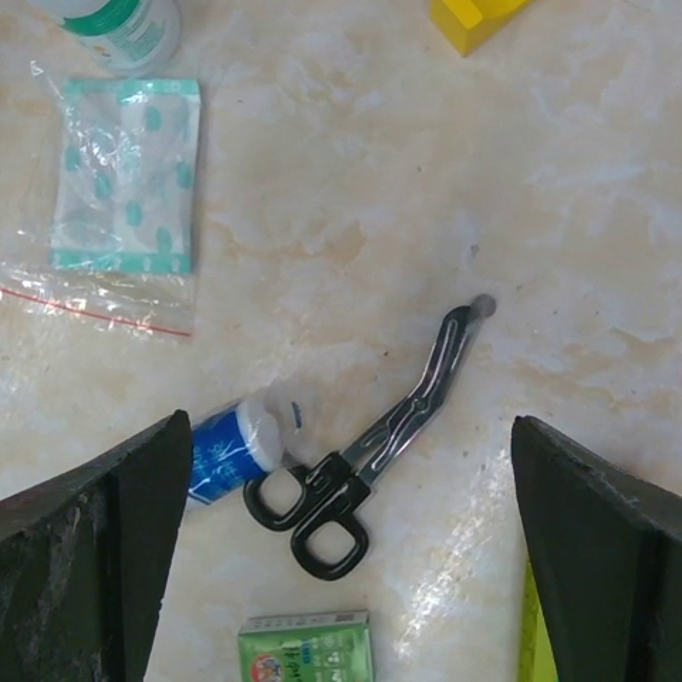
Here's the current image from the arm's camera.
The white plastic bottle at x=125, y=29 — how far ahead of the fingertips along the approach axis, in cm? ~17.7 cm
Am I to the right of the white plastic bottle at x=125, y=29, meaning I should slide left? yes
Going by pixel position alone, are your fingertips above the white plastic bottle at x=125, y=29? no
